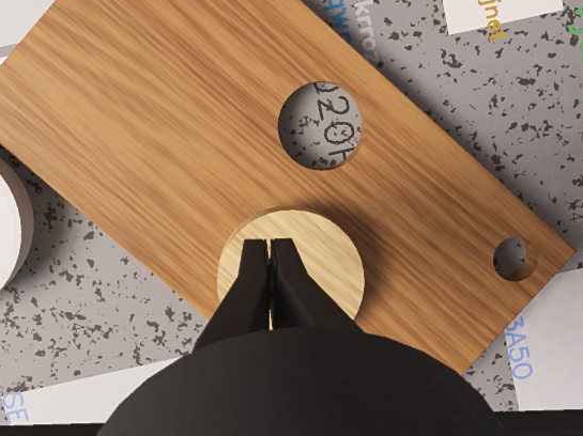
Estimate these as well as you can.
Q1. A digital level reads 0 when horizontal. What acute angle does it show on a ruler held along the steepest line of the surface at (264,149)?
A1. 0 degrees

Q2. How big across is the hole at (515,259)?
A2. 0.016 m

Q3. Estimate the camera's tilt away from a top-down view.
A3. 10 degrees

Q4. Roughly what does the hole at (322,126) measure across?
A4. 0.031 m

